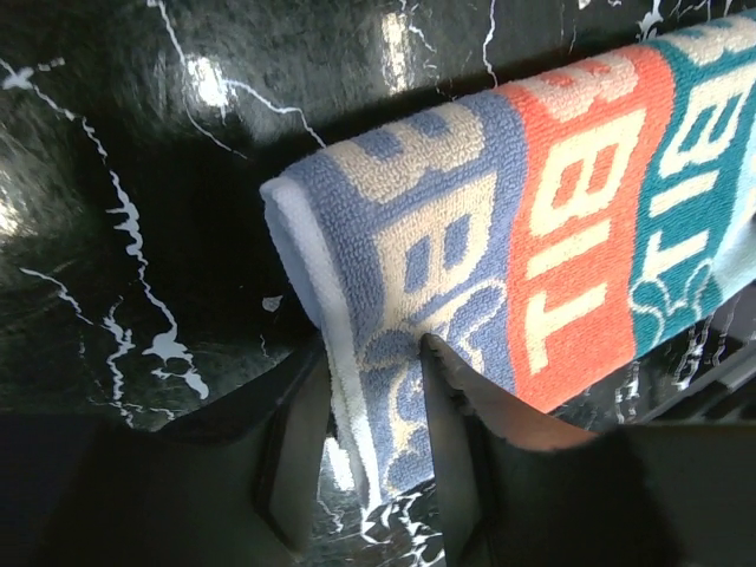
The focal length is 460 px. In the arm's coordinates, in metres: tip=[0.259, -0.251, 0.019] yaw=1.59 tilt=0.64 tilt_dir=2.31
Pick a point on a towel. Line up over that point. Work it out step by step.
Towel: pixel (549, 221)
Spot straight below the gripper: (373, 347)
Offset right in the image ≈ 0.058 m
Offset up in the image ≈ 0.038 m
Image right, in the arm's axes = (cos(yaw), sin(yaw)) = (cos(1.59), sin(1.59)) = (-0.019, 1.000)
Image up, in the arm's axes = (-sin(yaw), cos(yaw)) = (-1.000, -0.019)
Move = offset right × image right + offset up × image up = 0.058 × (-0.019, 1.000) + 0.038 × (-1.000, -0.019) = (-0.039, 0.057) m
New position = tip + move = (0.259, -0.251) + (-0.039, 0.057) = (0.220, -0.194) m
Distance to move = √((-0.039)² + 0.057²) = 0.069 m
Lined up before moving (within 0.02 m)? 0.069 ≥ 0.02, so no
